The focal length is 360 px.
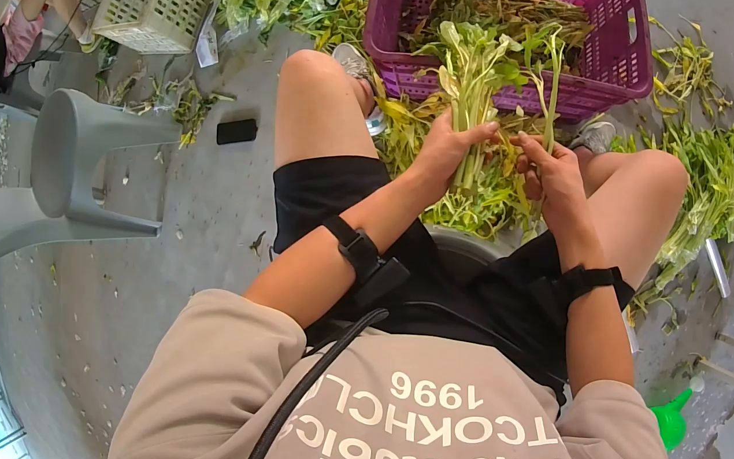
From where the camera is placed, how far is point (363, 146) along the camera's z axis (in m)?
0.478

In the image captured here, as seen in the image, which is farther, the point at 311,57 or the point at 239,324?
the point at 311,57

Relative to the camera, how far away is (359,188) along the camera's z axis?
0.463 m

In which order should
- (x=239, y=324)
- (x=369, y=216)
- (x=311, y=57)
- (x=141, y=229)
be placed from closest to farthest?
1. (x=239, y=324)
2. (x=369, y=216)
3. (x=311, y=57)
4. (x=141, y=229)

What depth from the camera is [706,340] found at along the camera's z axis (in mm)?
858

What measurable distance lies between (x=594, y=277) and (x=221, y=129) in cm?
110.4

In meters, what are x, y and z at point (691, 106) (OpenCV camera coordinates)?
(1.132, -0.412, 0.801)

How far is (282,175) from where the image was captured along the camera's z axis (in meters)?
0.470

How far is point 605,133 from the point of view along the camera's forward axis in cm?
82.5

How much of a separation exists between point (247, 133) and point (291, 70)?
67.0cm

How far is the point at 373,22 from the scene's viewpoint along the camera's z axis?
1.972ft

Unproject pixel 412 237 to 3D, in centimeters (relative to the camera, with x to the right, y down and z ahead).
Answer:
(6.5, 1.1, 51.0)

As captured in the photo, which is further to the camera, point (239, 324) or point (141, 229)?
point (141, 229)

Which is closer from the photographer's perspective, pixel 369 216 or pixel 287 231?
pixel 369 216

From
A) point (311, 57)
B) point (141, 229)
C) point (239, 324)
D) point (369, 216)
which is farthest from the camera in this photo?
point (141, 229)

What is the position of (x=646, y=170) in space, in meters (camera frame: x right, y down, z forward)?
(0.395, -0.076, 0.386)

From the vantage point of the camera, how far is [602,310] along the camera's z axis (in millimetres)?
344

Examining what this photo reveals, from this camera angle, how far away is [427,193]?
42.6 cm

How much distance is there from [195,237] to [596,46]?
4.578 feet

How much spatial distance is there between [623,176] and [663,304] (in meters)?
0.857

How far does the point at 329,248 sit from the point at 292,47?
33.56 inches

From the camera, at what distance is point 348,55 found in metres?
0.922

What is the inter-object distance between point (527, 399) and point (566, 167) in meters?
0.275
